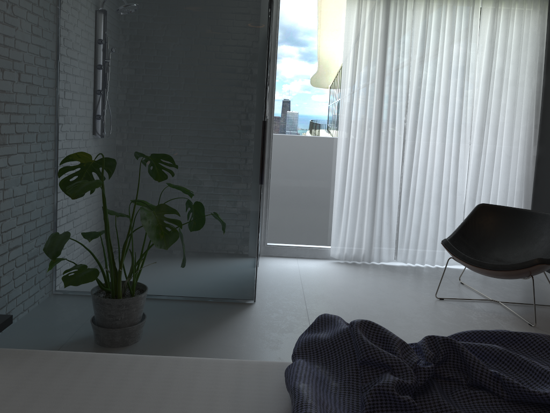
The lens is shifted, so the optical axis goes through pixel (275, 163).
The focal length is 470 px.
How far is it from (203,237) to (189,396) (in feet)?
6.23

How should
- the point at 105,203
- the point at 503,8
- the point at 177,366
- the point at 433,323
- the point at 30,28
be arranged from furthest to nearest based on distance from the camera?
1. the point at 503,8
2. the point at 433,323
3. the point at 30,28
4. the point at 105,203
5. the point at 177,366

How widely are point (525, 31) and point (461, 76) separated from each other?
0.71m

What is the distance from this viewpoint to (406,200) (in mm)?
4381

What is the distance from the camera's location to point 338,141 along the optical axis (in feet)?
14.3

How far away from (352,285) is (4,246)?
8.10 feet

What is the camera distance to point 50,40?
306cm

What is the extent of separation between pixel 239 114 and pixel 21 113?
4.31 ft

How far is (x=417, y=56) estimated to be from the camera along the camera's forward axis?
171 inches

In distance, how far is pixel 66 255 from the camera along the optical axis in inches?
129

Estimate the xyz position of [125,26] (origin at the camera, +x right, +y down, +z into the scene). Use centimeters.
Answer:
(-99, -92, 315)

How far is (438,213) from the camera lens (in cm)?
438

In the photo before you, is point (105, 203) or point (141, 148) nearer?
point (105, 203)

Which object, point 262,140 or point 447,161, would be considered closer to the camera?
point 262,140

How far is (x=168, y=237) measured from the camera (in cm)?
226

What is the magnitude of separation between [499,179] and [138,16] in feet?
11.2

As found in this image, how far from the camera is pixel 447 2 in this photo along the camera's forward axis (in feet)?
13.9

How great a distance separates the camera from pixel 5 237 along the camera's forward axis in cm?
264

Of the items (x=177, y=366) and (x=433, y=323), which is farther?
(x=433, y=323)

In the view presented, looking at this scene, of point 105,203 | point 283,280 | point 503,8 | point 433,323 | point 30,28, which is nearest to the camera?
point 105,203

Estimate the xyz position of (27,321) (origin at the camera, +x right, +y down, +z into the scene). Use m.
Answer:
(-1.48, 0.94, 2.83)

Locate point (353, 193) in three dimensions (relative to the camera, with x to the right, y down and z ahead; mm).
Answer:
(733, 272, 4419)

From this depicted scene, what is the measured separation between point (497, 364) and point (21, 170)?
2610 mm
